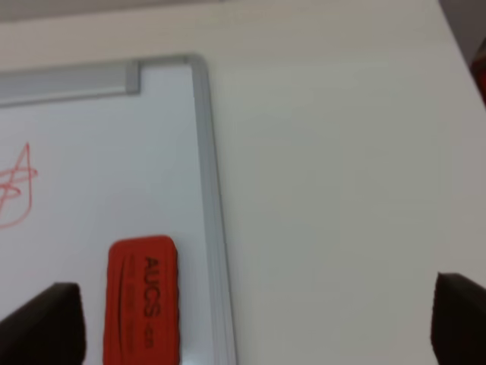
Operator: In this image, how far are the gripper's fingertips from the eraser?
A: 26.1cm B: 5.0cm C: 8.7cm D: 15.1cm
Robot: A
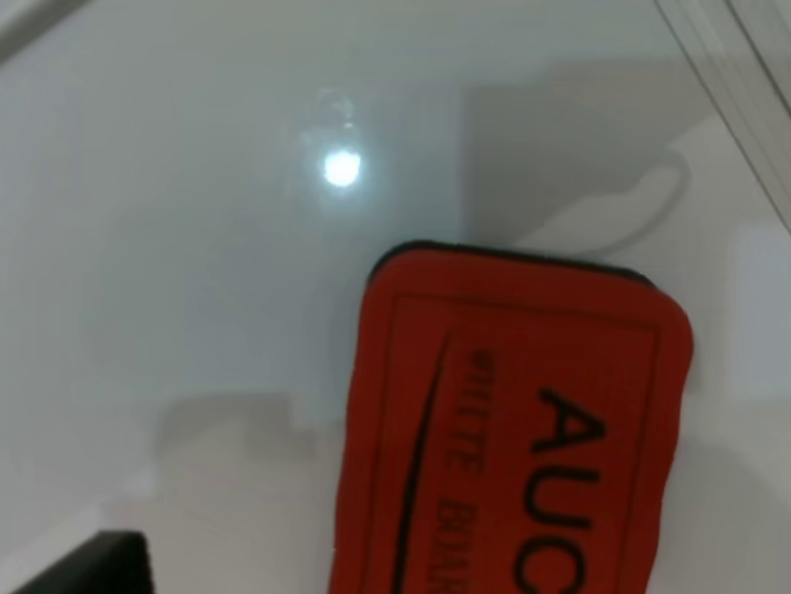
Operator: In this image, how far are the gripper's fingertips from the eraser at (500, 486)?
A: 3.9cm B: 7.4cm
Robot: A
